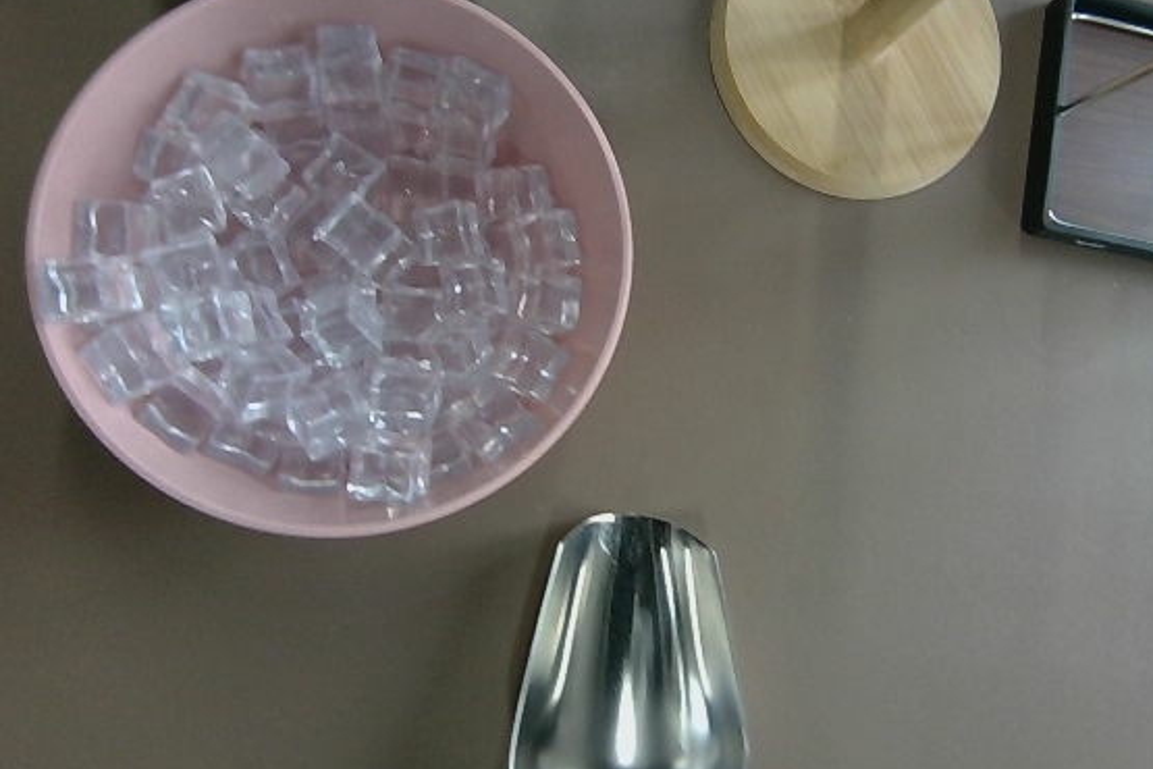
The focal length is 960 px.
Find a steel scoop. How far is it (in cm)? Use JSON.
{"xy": [630, 747], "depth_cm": 39.8}
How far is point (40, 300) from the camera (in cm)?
30.9
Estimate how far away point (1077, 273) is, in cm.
49.8
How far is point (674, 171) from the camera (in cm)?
45.8
